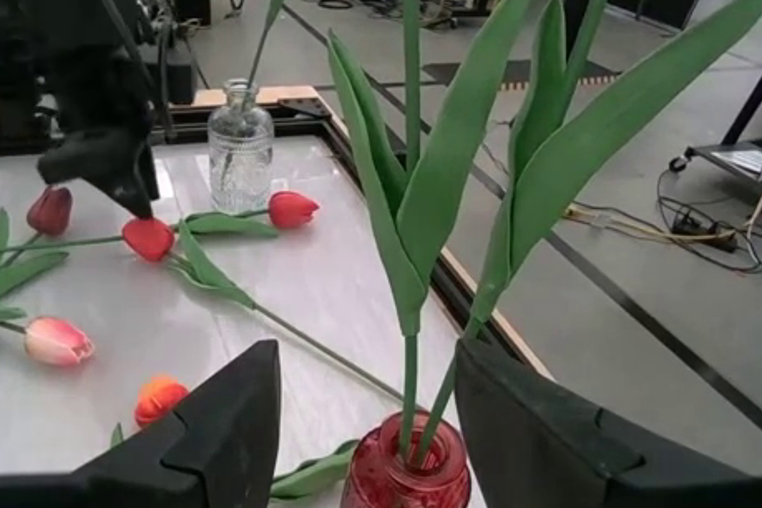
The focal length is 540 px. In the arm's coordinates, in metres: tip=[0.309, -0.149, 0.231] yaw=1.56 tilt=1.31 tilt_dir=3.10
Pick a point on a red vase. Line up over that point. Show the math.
Red vase: pixel (402, 503)
Where the gripper would land: below the picture
Offset right in the picture ≈ 0.034 m
Offset up in the picture ≈ 0.036 m
Picture right, in the arm's axes = (cos(yaw), sin(yaw)) = (cos(1.56), sin(1.56)) = (0.011, 1.000)
Picture up, in the arm's axes = (-sin(yaw), cos(yaw)) = (-1.000, 0.011)
Move = offset right * picture right + offset up * picture up = 0.034 * (0.011, 1.000) + 0.036 * (-1.000, 0.011) = (-0.036, 0.034) m
New position = tip + move = (0.309, -0.149) + (-0.036, 0.034) = (0.273, -0.115) m
Distance to move = sqrt((-0.036)^2 + 0.034^2) = 0.050 m
Lined up already (within 0.02 m)? 0.050 >= 0.02, so no
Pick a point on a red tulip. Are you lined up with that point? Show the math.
Red tulip: pixel (148, 236)
Where the gripper would land: below the picture
Offset right in the picture ≈ -0.143 m
Offset up in the picture ≈ 0.326 m
Picture right, in the arm's axes = (cos(yaw), sin(yaw)) = (cos(1.56), sin(1.56)) = (0.011, 1.000)
Picture up, in the arm's axes = (-sin(yaw), cos(yaw)) = (-1.000, 0.011)
Move = offset right * picture right + offset up * picture up = -0.143 * (0.011, 1.000) + 0.326 * (-1.000, 0.011) = (-0.328, -0.139) m
New position = tip + move = (0.309, -0.149) + (-0.328, -0.139) = (-0.019, -0.288) m
Distance to move = sqrt((-0.328)^2 + (-0.139)^2) = 0.356 m
Lined up (within 0.02 m)? 0.356 >= 0.02, so no
